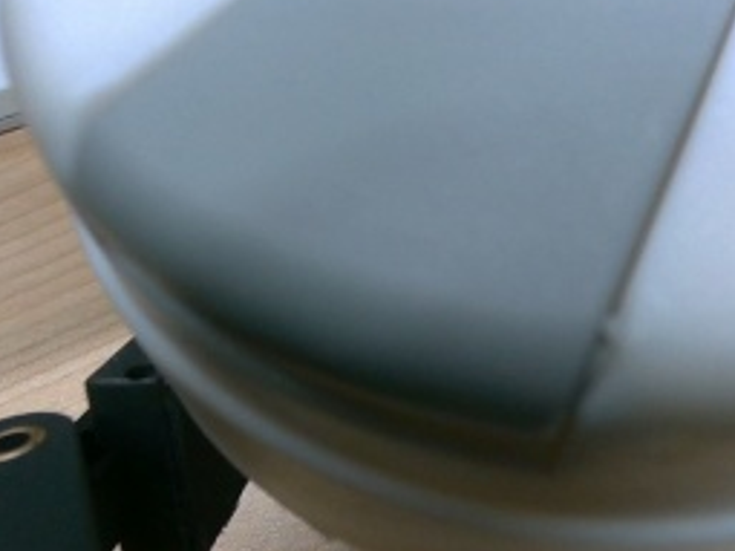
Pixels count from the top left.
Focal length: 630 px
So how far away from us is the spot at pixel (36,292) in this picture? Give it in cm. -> The depth is 17.3 cm.
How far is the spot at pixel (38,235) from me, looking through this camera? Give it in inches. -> The spot at pixel (38,235) sits about 7.2 in away.
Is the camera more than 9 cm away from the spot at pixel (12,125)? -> yes
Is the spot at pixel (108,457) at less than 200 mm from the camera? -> yes
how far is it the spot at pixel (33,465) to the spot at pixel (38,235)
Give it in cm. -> Somewhere around 13.5 cm.
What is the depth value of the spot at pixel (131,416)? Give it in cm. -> It's about 7.2 cm away.
